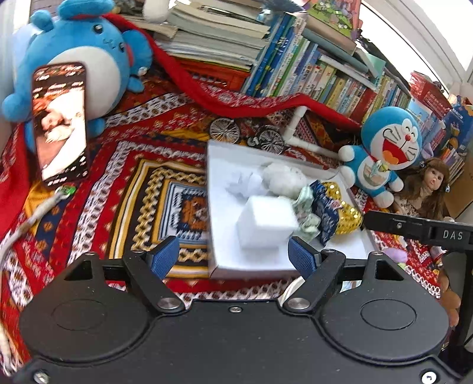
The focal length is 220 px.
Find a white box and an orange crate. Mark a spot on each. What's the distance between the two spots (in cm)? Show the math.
White box: at (266, 221), depth ≈ 25.5 cm
Orange crate: at (220, 76), depth ≈ 40.6 cm
Offset across the image ≈ 27.1 cm
Depth offset = 40.6 - 25.5 = 15.1 cm
Distance = √(offset across the image² + depth offset²) = √(27.1² + 15.1²) = 31.0 cm
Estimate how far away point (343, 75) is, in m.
0.48
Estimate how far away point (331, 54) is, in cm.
43.4
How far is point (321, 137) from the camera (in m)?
0.56
